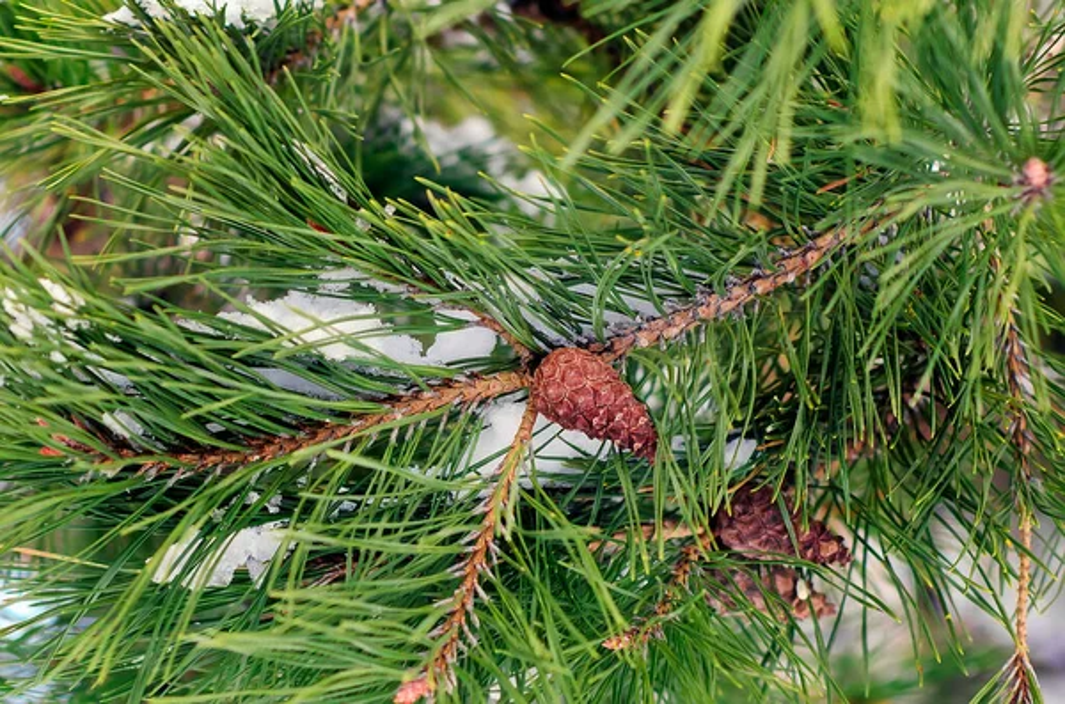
(1) Estimate the physical length of the small pine cone at pixel 773,531 from the picture.
Solution: 1.8 inches
